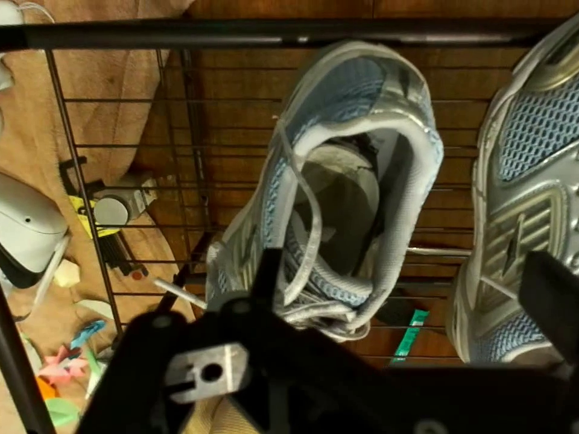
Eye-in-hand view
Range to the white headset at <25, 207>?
622 millimetres
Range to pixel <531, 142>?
231 millimetres
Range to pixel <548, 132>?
224 millimetres
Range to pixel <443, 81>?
556 millimetres
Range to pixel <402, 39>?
253 millimetres
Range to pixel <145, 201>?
620 millimetres
